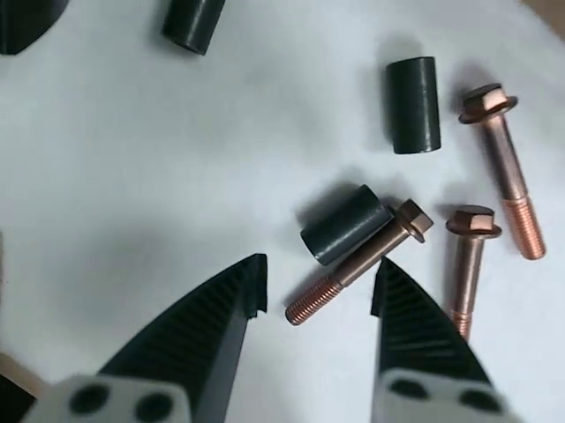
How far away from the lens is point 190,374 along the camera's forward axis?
0.083 m

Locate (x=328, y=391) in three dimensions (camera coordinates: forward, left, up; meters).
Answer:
(0.188, -0.018, -0.085)

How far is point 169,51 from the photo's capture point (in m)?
0.156

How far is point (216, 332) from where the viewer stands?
0.097 meters

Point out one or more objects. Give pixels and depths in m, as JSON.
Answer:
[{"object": "copper bolt", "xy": [358, 263], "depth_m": 0.164}, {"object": "black sleeve", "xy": [344, 226], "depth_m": 0.158}]

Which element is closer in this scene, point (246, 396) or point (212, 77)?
point (212, 77)

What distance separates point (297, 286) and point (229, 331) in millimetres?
78

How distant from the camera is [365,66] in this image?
156mm

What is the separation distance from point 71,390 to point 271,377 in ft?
0.412

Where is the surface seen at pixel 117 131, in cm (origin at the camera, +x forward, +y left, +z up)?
(16.4, 7.1, 3.3)

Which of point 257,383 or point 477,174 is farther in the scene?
point 257,383

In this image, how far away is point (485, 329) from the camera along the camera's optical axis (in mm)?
179

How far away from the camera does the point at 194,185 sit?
6.61 inches

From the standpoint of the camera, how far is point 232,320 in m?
0.105

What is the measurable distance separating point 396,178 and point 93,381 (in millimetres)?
129

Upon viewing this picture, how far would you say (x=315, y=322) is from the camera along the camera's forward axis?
0.180 meters

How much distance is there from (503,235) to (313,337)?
9.4 centimetres
